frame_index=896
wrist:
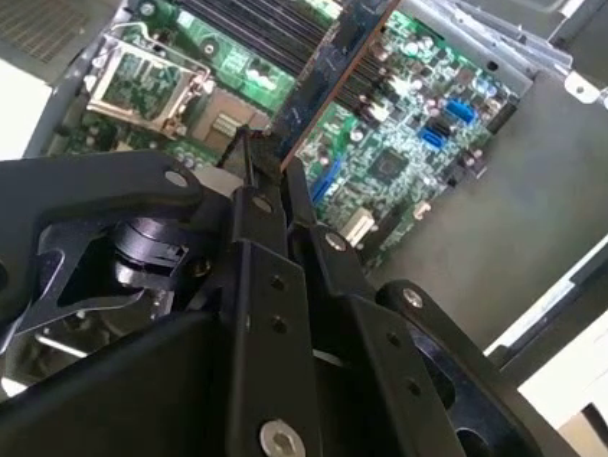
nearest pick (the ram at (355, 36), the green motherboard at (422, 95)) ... the ram
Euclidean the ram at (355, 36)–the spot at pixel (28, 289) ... 107 millimetres
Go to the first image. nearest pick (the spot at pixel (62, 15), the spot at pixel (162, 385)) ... the spot at pixel (162, 385)
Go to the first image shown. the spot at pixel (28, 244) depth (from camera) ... 73 millimetres
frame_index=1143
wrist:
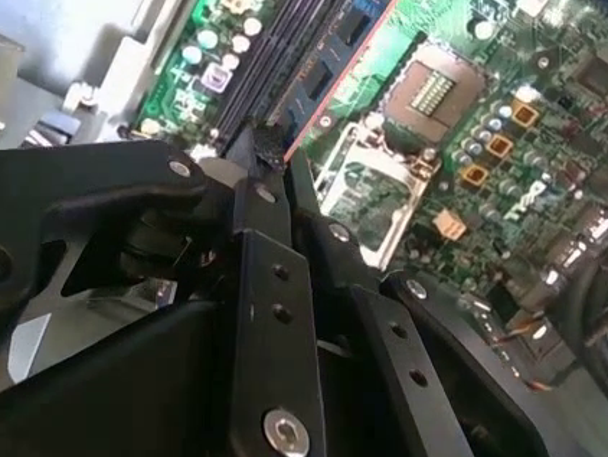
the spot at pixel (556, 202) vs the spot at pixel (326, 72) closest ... the spot at pixel (326, 72)
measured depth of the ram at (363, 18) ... 151 millimetres
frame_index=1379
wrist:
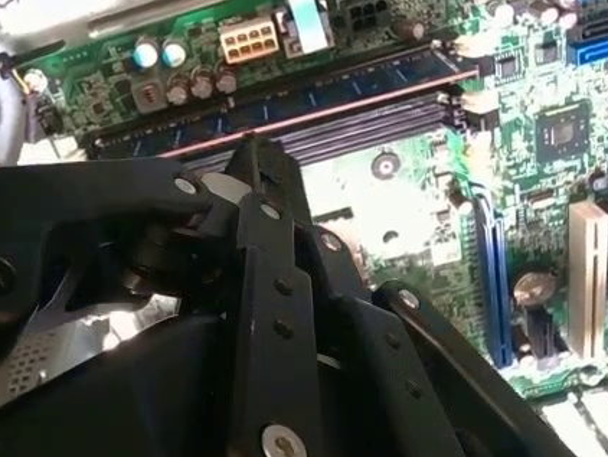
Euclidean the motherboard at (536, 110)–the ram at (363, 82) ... 83 millimetres
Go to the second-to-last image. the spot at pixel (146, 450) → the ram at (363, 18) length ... 125 millimetres
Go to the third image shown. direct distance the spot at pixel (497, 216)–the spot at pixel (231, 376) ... 199 millimetres
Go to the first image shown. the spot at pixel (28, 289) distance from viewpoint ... 68 millimetres
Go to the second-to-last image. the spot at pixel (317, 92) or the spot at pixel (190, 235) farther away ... the spot at pixel (317, 92)
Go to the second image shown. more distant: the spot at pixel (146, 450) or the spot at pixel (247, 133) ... the spot at pixel (247, 133)
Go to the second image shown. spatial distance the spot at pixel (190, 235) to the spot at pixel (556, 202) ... 262 millimetres
